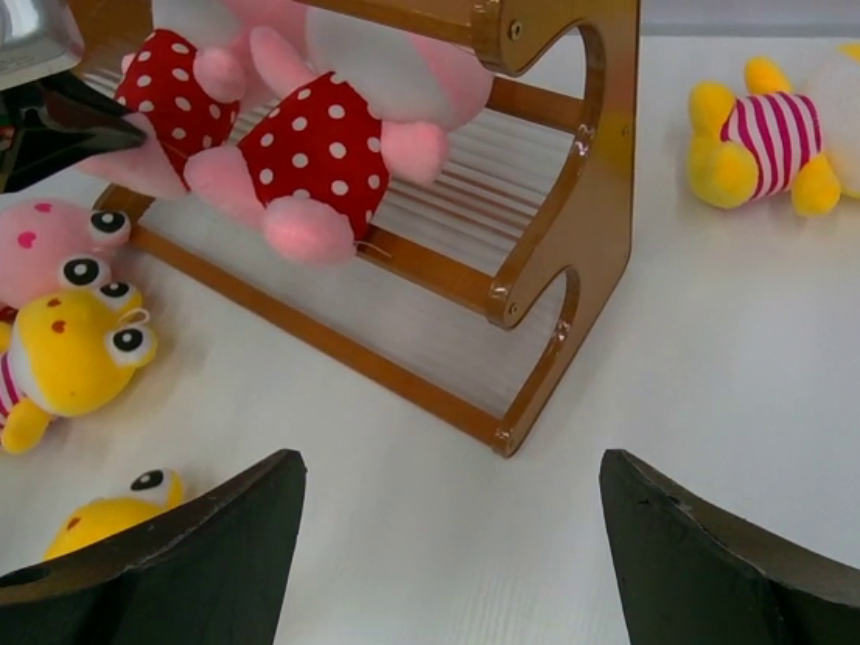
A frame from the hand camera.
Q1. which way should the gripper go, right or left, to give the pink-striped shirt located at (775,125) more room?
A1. Left

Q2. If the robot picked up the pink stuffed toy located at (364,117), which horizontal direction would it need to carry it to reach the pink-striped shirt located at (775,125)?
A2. Right

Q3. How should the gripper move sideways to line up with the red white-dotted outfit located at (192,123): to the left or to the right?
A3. Left

